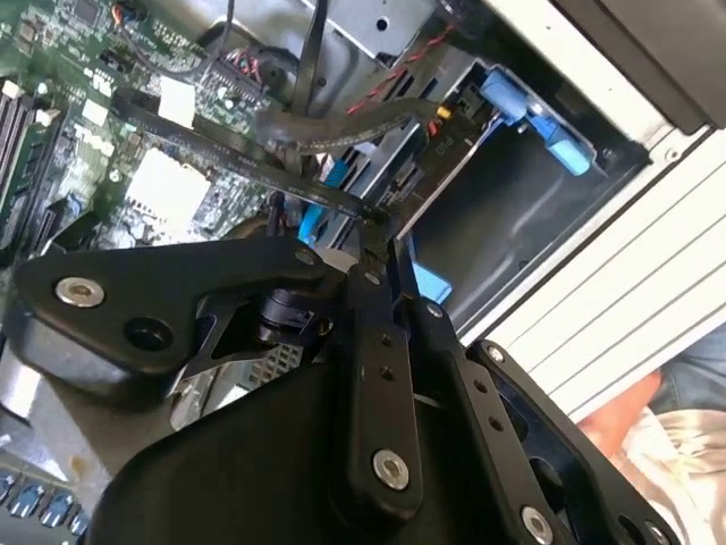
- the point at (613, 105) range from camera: 14 centimetres.
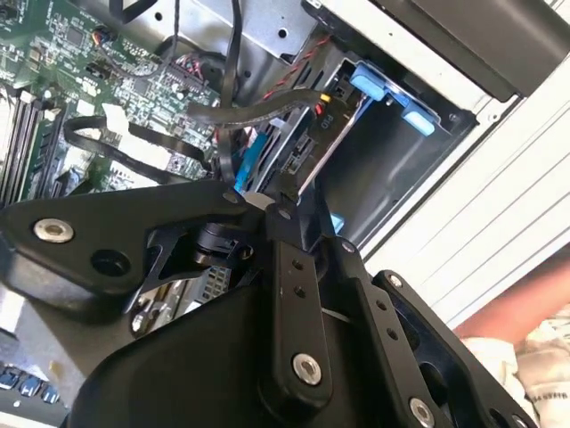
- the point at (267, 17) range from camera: 20 centimetres.
